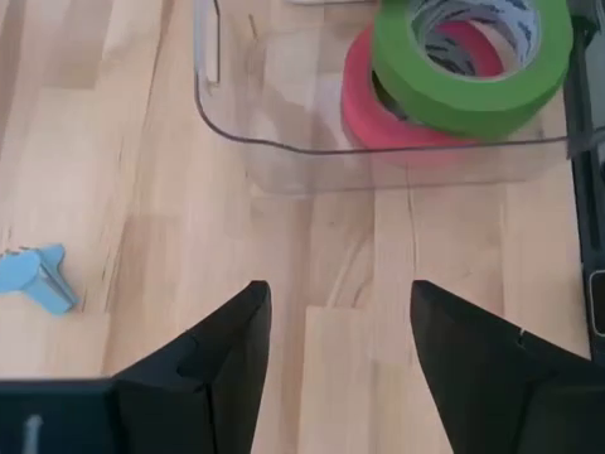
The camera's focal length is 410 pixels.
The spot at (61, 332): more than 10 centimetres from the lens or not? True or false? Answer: True
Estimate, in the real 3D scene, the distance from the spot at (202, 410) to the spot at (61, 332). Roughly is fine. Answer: 29 centimetres
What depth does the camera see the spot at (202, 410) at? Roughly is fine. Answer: 6 centimetres
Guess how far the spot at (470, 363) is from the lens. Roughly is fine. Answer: 8 centimetres
